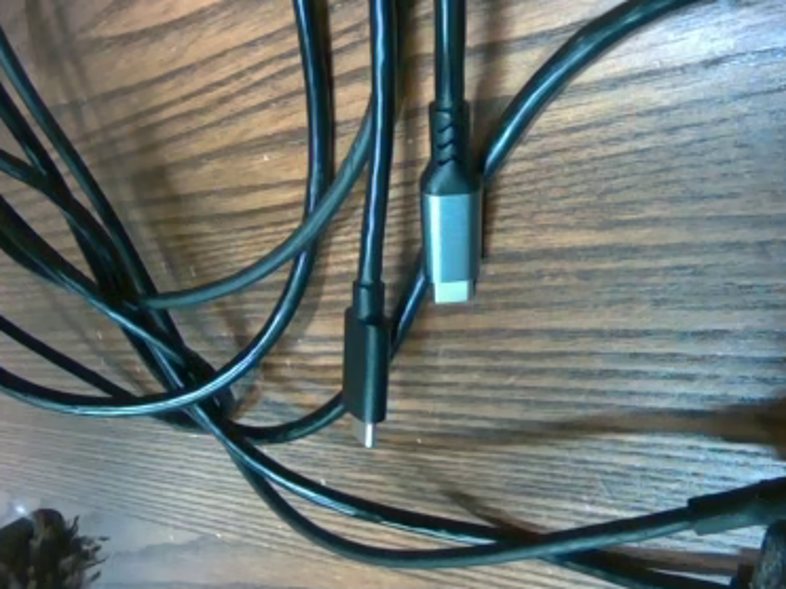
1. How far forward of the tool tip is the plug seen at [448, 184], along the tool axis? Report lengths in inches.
1.8 inches.
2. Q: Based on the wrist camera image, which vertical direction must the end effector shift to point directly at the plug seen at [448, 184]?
Up.
